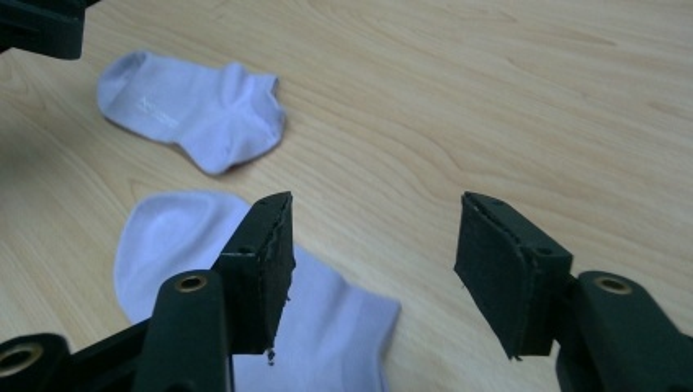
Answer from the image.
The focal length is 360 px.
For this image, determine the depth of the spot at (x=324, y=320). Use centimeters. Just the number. 16.3
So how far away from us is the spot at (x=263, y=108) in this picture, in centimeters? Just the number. 24.5
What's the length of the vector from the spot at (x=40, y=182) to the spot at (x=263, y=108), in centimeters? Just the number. 16.3
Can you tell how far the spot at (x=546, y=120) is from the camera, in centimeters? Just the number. 21.9
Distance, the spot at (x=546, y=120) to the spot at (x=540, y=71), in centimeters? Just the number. 4.8
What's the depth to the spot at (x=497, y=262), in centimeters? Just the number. 8.0
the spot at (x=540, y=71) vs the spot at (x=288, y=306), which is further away spot at (x=540, y=71)
